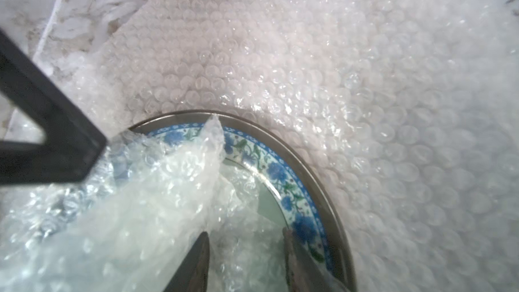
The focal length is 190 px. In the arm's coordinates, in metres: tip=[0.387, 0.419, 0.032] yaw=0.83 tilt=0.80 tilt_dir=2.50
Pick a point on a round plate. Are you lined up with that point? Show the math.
Round plate: pixel (254, 148)
Where the gripper would land if lowered straight down: (249, 240)
Offset right in the image ≈ 0.003 m
Offset up in the image ≈ 0.044 m
Image right, in the arm's axes = (cos(yaw), sin(yaw)) = (cos(0.83), sin(0.83)) = (0.675, 0.738)
Image up, in the arm's axes = (-sin(yaw), cos(yaw)) = (-0.738, 0.675)
Move = offset right × image right + offset up × image up = 0.003 × (0.675, 0.738) + 0.044 × (-0.738, 0.675) = (-0.030, 0.032) m
Goal = tip + move = (0.387, 0.419) + (-0.030, 0.032) = (0.357, 0.451) m
Distance to move = √((-0.030)² + 0.032²) = 0.044 m
Lined up (within 0.02 m)? 0.044 ≥ 0.02, so no
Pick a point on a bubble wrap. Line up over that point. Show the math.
Bubble wrap: pixel (371, 59)
Where the gripper would land if lowered straight down: (249, 240)
Offset right in the image ≈ 0.080 m
Offset up in the image ≈ 0.102 m
Image right, in the arm's axes = (cos(yaw), sin(yaw)) = (cos(0.83), sin(0.83)) = (0.675, 0.738)
Image up, in the arm's axes = (-sin(yaw), cos(yaw)) = (-0.738, 0.675)
Move = offset right × image right + offset up × image up = 0.080 × (0.675, 0.738) + 0.102 × (-0.738, 0.675) = (-0.021, 0.128) m
Goal = tip + move = (0.387, 0.419) + (-0.021, 0.128) = (0.366, 0.547) m
Distance to move = √((-0.021)² + 0.128²) = 0.130 m
Already lined up (within 0.02 m)? 0.130 ≥ 0.02, so no
